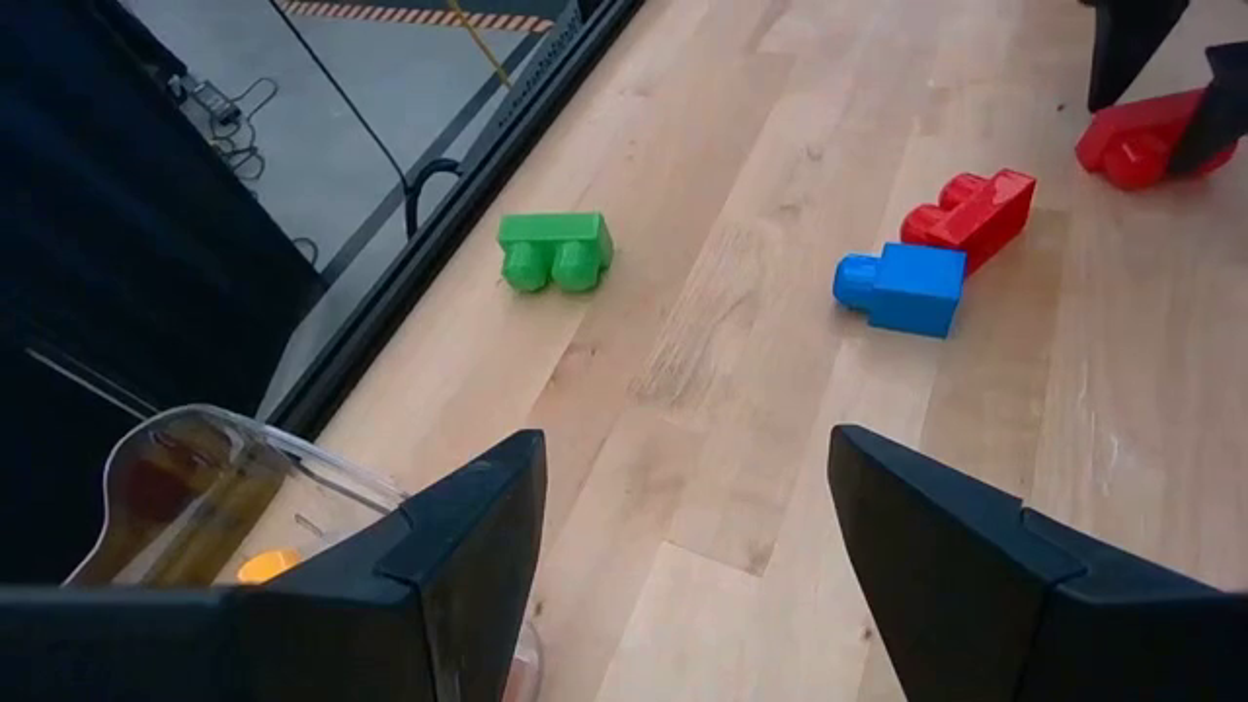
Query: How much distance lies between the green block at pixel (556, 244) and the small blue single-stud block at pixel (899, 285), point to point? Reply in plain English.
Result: Measured point to point, the green block at pixel (556, 244) and the small blue single-stud block at pixel (899, 285) are 0.189 meters apart.
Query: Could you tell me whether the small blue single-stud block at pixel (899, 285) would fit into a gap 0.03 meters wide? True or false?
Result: False.
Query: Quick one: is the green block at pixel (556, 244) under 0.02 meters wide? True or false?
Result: False.
